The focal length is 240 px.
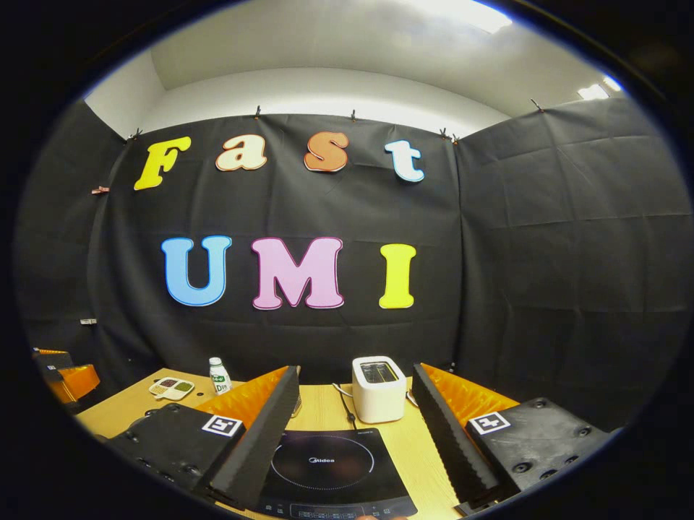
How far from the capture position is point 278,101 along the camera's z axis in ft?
3.572

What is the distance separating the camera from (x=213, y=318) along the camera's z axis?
2.864 feet

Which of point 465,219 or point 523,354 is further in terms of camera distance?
point 465,219

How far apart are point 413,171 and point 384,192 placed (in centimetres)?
25.3

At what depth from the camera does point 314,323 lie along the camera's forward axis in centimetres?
93.3

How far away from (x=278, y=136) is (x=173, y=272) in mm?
922

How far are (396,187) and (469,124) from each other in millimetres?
1349

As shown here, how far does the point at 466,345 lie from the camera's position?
3.141ft

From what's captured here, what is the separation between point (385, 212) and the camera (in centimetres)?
104.9

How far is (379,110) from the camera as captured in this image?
1323mm

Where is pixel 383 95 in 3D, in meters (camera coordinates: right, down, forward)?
(0.267, -1.461, 1.365)

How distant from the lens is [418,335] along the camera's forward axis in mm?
999

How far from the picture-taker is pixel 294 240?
96.1 cm

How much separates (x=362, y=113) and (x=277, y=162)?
0.793 metres

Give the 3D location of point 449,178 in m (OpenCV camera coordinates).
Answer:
(0.583, -0.536, 1.170)

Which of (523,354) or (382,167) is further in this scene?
(382,167)

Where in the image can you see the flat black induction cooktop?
[332, 469]
